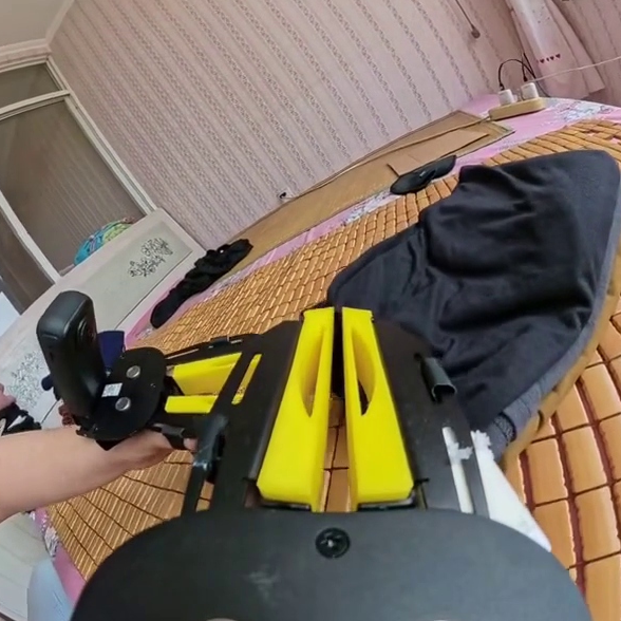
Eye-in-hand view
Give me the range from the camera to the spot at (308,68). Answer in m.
Roughly 1.443 m from the viewpoint.
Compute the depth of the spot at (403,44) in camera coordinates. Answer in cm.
It's roughly 123.0 cm from the lens.
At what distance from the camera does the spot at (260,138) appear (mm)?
It's about 1796 mm away.
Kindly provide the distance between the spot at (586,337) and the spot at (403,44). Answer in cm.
About 190.0 cm, straight-line.
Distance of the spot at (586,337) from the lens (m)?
The spot at (586,337) sits about 0.166 m away.
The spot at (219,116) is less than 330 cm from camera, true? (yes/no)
yes
